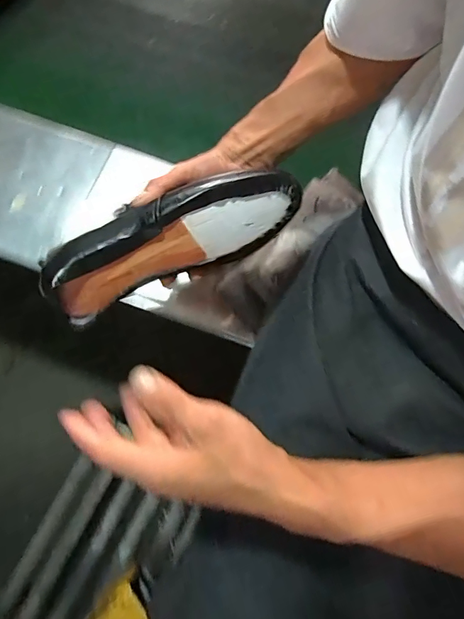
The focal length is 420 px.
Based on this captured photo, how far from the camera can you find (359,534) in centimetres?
31.3

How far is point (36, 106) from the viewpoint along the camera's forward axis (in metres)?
0.693

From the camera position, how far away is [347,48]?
1.175ft

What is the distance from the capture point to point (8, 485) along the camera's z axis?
1412 mm

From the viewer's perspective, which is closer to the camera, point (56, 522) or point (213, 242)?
point (213, 242)

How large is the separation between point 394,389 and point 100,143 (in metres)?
0.566

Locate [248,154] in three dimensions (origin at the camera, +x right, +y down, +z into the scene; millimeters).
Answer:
(18, -177, 437)

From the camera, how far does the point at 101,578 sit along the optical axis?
985mm

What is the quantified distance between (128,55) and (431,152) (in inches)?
27.51

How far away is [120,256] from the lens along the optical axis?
1.233 ft

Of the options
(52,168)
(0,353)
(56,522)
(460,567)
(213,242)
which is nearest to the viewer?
(460,567)

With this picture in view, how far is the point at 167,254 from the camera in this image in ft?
1.268

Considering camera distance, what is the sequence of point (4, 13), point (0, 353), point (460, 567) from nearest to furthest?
1. point (460, 567)
2. point (4, 13)
3. point (0, 353)

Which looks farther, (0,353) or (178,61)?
(0,353)

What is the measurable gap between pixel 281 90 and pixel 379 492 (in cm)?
37.1

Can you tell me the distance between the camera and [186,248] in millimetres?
387

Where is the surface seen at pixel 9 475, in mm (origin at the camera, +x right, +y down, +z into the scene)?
(-676, 468, 1416)

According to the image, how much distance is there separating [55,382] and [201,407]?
128.0cm

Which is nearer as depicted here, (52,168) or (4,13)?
(52,168)

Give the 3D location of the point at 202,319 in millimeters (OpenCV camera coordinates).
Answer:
(-42, 4, 617)

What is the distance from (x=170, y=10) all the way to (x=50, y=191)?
46.5cm

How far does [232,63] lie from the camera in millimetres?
719

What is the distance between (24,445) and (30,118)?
43.42 inches
